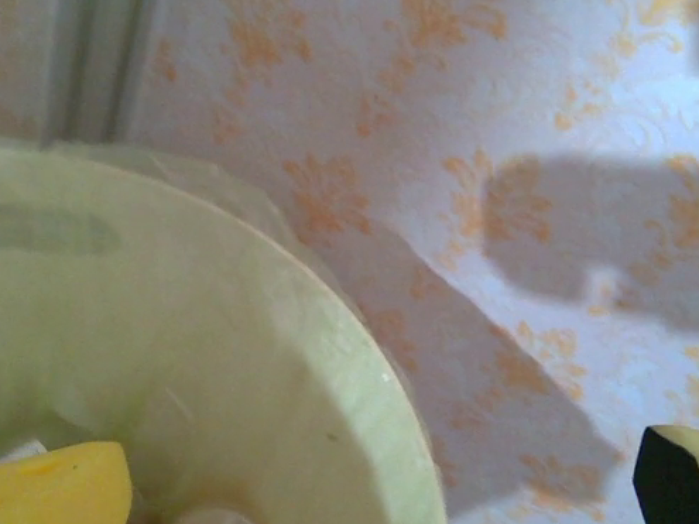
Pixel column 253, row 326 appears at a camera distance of 26.2 cm.
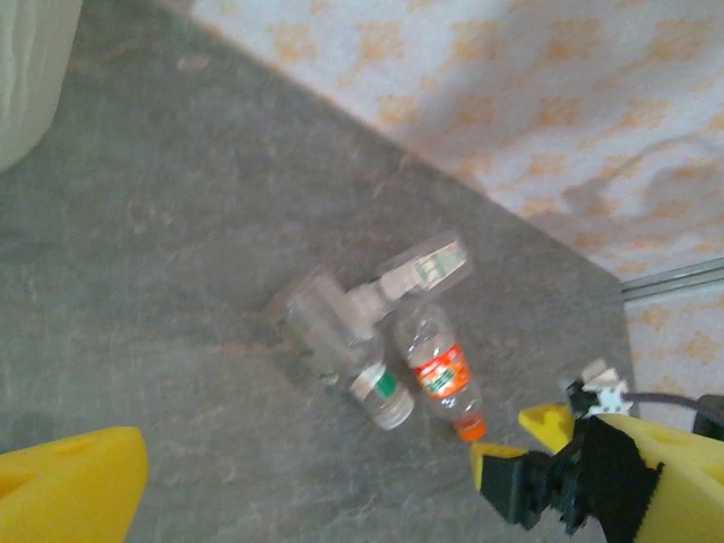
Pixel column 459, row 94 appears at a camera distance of 50.7 cm.
